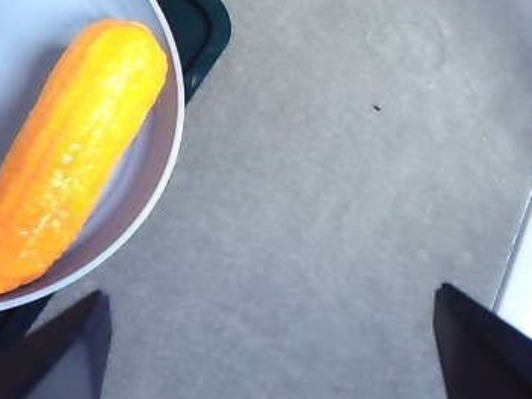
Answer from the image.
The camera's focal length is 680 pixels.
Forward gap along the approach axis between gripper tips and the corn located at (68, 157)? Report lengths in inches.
About 6.5 in
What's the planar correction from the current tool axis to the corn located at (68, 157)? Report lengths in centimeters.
Left: 8.8 cm and down: 3.8 cm
